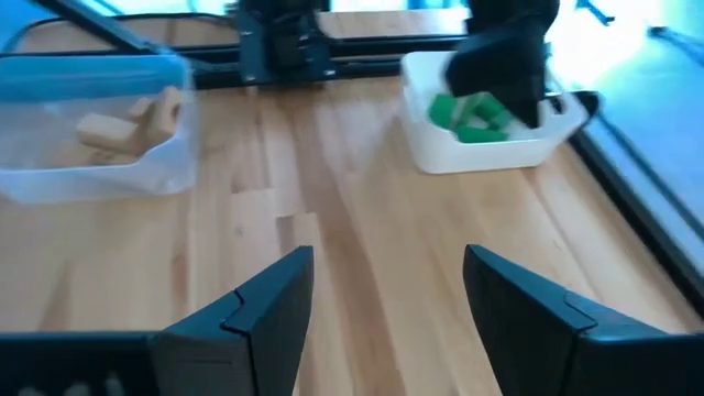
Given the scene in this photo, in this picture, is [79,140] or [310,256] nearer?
[310,256]

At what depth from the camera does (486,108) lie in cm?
48.6

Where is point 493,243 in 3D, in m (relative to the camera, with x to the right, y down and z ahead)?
(0.147, 0.050, 0.393)

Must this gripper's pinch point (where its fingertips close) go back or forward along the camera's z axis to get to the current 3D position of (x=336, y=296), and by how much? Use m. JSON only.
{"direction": "forward", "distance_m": 0.232}

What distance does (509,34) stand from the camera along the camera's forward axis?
0.23 metres

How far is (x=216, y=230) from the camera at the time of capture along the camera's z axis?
0.37 metres

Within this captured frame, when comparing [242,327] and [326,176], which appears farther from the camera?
[326,176]

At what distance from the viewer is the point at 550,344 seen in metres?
0.07

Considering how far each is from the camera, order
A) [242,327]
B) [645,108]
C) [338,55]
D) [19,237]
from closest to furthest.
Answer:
[242,327], [19,237], [338,55], [645,108]

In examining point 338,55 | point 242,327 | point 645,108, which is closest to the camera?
point 242,327

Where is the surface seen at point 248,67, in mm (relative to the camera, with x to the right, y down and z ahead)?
(-151, -177, 480)

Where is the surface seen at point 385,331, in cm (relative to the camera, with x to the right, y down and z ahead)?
(2.4, 12.2, 32.8)

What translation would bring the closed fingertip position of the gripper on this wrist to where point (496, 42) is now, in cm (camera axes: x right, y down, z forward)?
(7.4, -11.5, 11.0)

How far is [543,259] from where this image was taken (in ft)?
1.27

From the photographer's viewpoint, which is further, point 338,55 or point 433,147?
point 338,55

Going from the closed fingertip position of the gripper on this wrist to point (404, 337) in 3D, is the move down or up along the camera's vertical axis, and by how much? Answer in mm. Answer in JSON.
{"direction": "down", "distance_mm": 108}

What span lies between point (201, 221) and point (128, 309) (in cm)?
10.3

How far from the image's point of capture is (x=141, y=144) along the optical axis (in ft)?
1.30

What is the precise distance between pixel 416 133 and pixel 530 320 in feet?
1.19

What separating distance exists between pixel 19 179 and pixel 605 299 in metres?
0.59

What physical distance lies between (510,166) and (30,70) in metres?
0.57

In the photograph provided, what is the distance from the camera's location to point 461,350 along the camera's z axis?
1.065ft

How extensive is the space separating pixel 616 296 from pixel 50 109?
677 mm

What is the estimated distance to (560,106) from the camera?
1.475 feet

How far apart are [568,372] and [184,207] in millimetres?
391

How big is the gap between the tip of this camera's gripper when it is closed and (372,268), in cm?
25.8

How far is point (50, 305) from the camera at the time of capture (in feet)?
1.02
